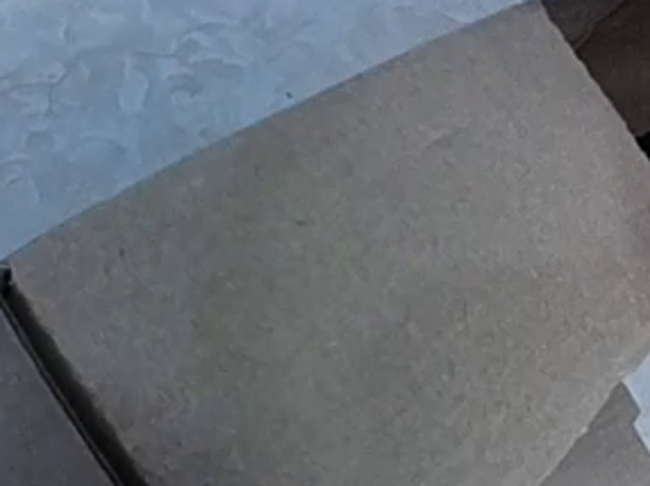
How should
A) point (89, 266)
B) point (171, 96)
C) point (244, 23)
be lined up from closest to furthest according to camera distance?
point (89, 266) < point (171, 96) < point (244, 23)

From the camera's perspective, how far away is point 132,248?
3.55 inches

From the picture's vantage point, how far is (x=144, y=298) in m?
0.089

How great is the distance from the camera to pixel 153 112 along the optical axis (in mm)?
210

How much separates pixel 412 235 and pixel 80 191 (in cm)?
11.3

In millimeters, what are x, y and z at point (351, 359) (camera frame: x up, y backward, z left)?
(-14, -96, -3)

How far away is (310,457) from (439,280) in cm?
3.0

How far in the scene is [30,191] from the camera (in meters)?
0.186

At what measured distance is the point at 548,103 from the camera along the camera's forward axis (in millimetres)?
128

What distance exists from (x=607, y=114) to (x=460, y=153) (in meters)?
0.035

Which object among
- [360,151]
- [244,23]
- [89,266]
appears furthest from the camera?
[244,23]

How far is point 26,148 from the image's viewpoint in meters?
0.189

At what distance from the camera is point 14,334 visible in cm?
8.3

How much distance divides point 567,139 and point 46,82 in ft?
0.443

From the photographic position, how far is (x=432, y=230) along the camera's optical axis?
0.355 ft

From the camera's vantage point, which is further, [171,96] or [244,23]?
[244,23]

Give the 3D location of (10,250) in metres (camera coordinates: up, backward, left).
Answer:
(-0.002, -0.179, 0.074)

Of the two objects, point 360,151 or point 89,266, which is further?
point 360,151

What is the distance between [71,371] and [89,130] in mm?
128

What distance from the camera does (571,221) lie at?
0.395ft

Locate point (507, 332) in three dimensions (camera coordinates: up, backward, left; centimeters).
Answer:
(-1.2, -10.8, -2.5)

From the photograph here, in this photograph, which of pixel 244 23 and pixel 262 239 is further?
pixel 244 23
